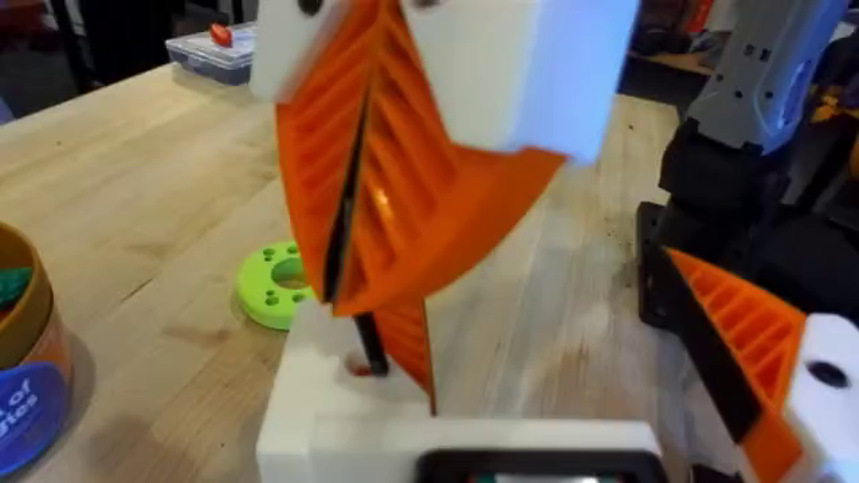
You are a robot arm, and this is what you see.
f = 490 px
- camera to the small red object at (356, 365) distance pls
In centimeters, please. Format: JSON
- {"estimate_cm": 12.6}
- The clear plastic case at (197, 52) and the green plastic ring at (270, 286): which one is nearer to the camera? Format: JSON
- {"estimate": "green plastic ring"}
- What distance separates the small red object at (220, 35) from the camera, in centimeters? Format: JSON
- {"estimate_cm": 73.4}
